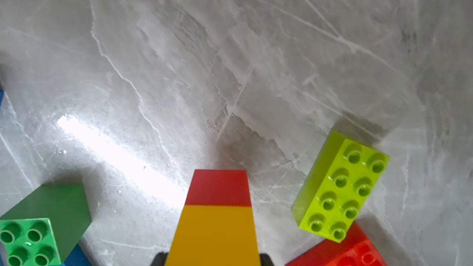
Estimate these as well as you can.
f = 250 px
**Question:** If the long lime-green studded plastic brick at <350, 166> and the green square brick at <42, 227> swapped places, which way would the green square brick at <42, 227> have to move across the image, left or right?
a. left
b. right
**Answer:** b

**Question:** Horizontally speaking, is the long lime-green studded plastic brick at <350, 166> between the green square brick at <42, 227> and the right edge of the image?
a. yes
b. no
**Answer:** a

